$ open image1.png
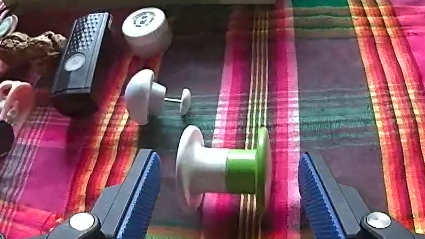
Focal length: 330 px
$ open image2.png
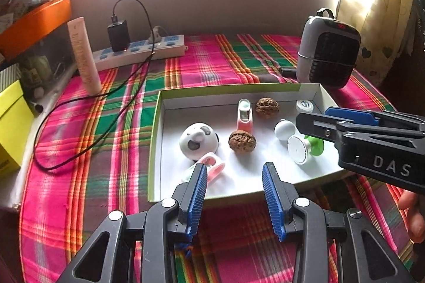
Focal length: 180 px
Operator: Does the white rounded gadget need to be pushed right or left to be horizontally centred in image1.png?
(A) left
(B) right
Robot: (B)
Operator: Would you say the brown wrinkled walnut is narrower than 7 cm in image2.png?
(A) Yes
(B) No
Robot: (A)
